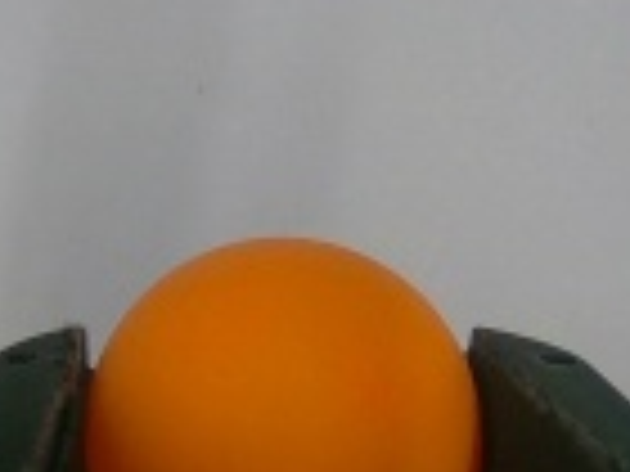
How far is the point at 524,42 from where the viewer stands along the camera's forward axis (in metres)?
0.330

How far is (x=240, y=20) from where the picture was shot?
1.142 ft

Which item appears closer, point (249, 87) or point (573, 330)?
point (573, 330)

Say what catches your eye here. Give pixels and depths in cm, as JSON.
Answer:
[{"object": "ball", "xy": [281, 429], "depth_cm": 7.5}]

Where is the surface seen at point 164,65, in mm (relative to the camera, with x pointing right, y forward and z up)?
(-54, 349, 60)

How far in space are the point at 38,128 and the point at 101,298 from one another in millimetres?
69

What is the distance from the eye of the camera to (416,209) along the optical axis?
1.061 feet

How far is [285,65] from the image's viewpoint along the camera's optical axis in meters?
0.342

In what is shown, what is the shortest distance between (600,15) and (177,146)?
0.464 feet

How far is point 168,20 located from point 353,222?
10.0 cm

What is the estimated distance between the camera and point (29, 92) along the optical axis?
14.03 inches

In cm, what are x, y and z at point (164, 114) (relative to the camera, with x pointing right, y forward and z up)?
(-5.4, 34.5, 4.2)

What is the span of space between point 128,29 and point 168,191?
0.206 feet

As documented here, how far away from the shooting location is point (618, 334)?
0.305 metres

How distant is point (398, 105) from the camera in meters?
0.332

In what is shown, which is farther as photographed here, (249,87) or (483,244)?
(249,87)

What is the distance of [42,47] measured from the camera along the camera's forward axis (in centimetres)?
35.9
